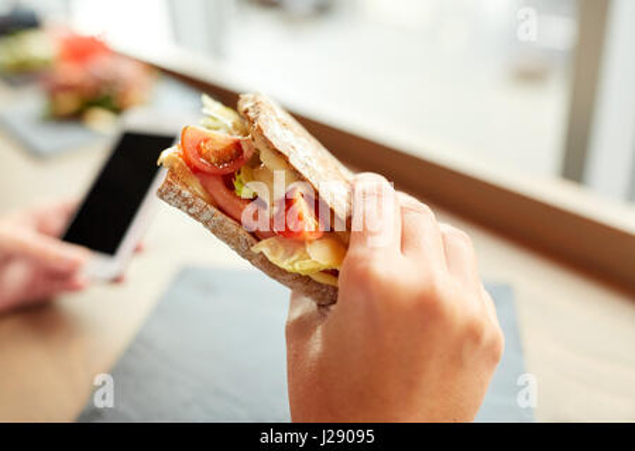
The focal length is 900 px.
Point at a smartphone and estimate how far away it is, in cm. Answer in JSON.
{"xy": [120, 200], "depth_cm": 63.3}
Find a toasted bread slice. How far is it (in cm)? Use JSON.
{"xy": [239, 238], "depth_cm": 45.7}
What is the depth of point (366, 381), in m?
0.398
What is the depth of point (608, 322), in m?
0.571
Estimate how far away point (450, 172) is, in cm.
68.0
